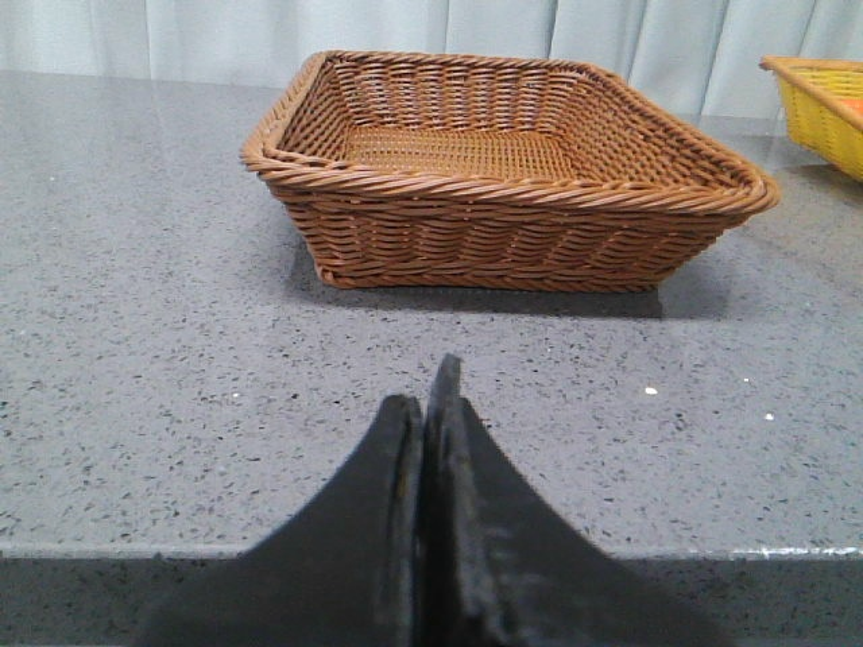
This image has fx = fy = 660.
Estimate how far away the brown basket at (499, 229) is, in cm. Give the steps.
True span ≈ 23.2 cm
Edges: (247, 168), (766, 175)
Span in the image = √((766 - 247)² + (175 - 168)²) = 519 px
Distance from the camera = focal length · true span / span in the image = 660 · 23.2 / 519 = 29.5 cm
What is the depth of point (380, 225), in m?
0.287
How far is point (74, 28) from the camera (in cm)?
69.5
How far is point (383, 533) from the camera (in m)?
0.072
